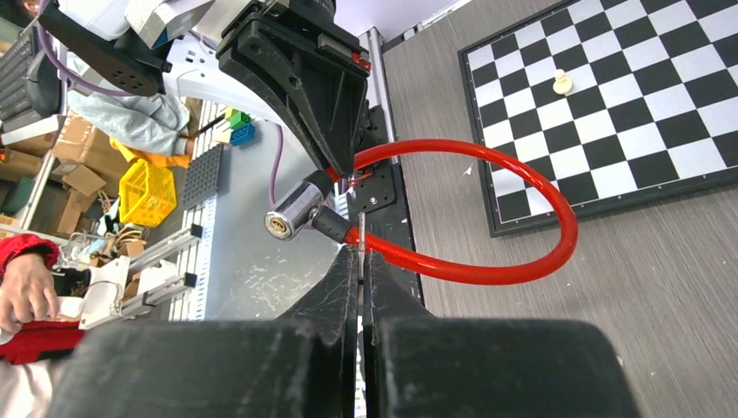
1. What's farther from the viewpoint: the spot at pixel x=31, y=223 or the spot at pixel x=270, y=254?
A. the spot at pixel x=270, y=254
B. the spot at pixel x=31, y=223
B
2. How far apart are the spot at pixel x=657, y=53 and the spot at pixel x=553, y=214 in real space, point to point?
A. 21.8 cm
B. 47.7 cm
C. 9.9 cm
A
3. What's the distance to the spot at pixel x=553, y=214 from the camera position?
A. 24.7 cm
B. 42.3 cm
B
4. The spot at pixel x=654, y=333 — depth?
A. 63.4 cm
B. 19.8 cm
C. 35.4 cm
C
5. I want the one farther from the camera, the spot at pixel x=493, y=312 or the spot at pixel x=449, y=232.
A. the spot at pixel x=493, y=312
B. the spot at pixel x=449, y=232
B
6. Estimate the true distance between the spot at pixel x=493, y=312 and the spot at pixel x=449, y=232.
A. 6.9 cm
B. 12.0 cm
B
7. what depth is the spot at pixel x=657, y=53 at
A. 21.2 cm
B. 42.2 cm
B
